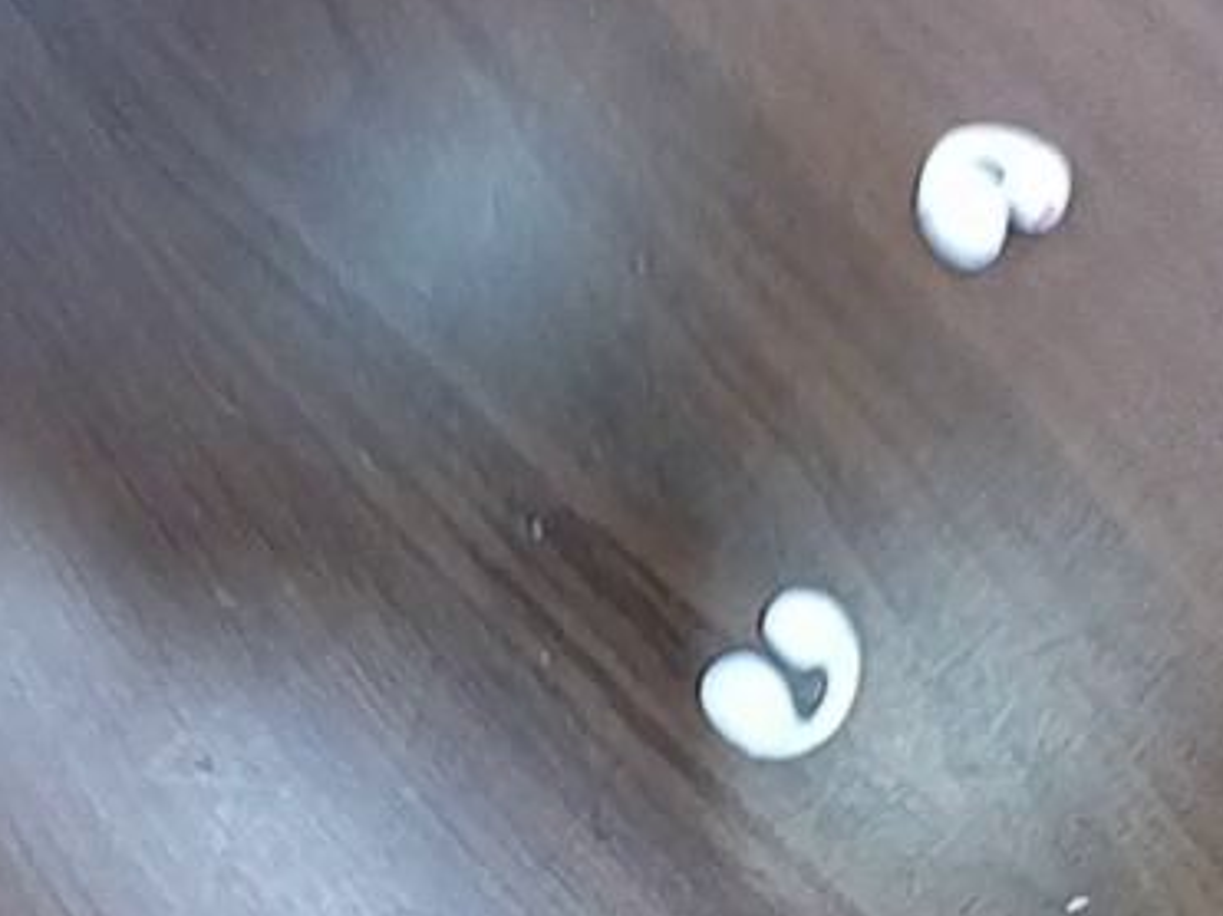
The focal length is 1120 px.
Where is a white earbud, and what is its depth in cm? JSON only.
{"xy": [743, 693], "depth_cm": 17.7}
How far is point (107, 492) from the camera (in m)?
0.211
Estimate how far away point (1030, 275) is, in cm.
19.5
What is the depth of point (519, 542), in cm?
19.9
